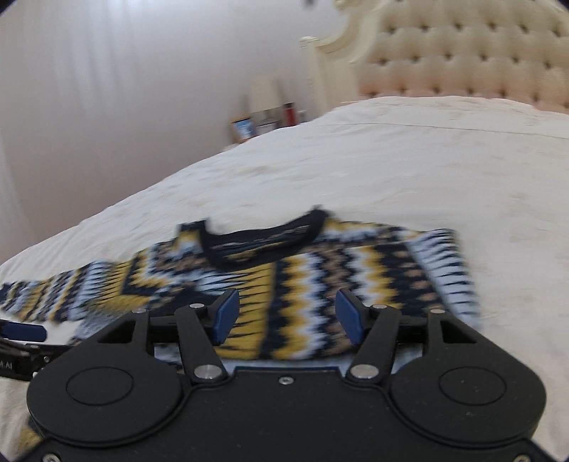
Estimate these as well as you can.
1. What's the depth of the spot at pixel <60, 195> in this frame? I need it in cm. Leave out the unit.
94.6
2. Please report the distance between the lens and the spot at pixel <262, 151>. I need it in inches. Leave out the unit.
29.9
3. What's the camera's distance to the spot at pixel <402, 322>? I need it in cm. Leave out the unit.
8.4
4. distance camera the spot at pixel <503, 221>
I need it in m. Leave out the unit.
0.258
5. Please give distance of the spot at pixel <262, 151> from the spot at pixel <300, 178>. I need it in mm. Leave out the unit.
299
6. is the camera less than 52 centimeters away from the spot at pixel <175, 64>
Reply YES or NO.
NO.
